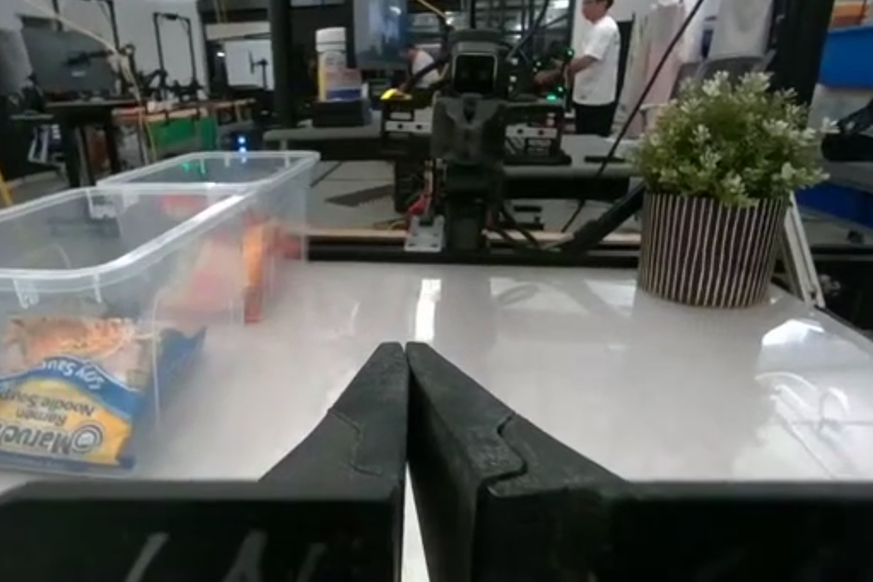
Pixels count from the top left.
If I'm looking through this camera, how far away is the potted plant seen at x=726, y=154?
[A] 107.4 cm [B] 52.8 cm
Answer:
[B] 52.8 cm
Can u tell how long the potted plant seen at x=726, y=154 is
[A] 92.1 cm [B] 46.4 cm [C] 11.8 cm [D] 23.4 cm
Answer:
[D] 23.4 cm
